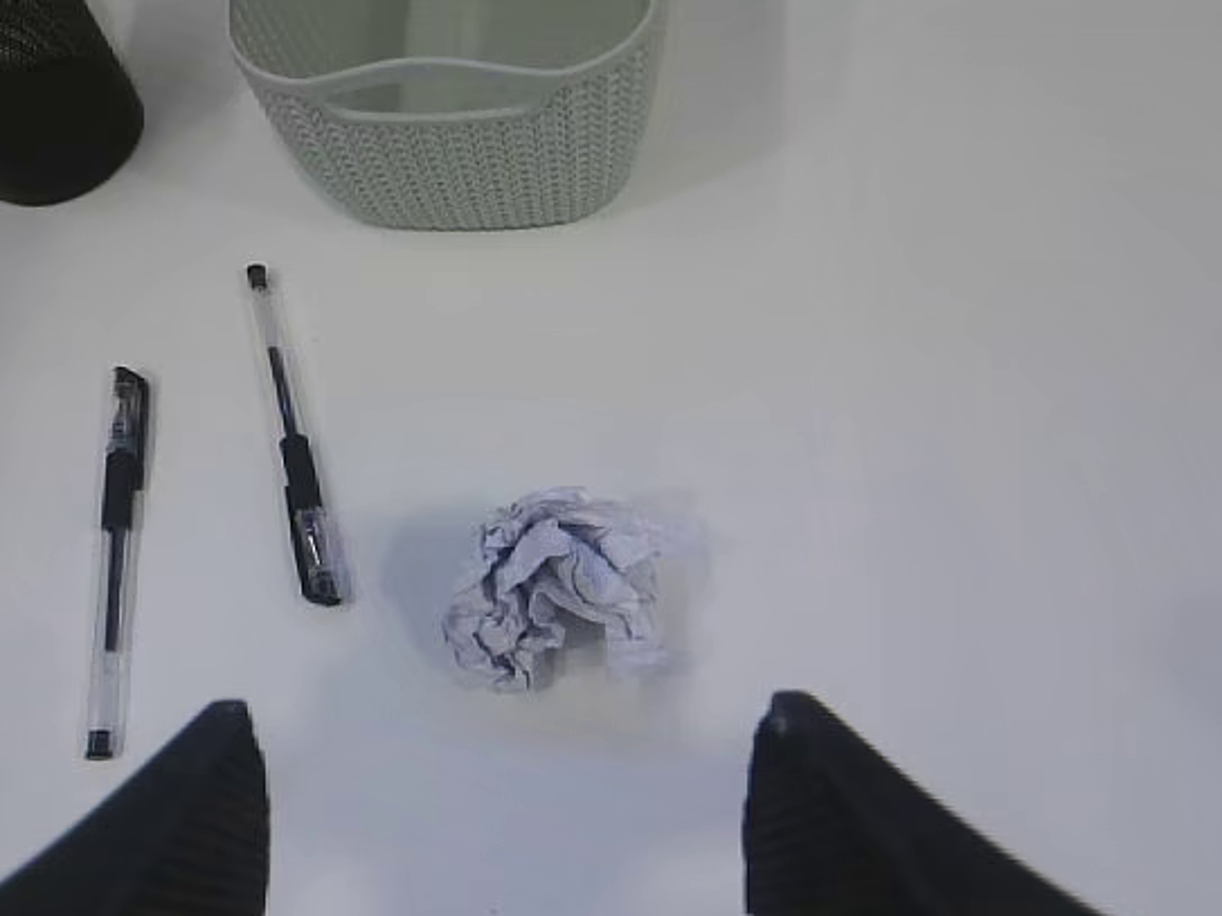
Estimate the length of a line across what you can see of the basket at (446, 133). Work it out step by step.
True span ≈ 13.3 cm
Edge pixels: (266, 115), (647, 115)
Apparent span = 647 - 266 = 381 px
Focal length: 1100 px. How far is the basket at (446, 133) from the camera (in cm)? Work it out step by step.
Distance from the camera = focal length · true span / apparent span = 1100 · 13.3 / 381 = 38.4 cm
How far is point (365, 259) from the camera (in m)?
0.441
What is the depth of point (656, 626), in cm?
35.4
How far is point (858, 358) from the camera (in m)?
0.392
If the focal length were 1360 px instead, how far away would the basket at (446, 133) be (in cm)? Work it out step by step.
Distance from the camera = focal length · true span / apparent span = 1360 · 13.3 / 381 = 47.5 cm
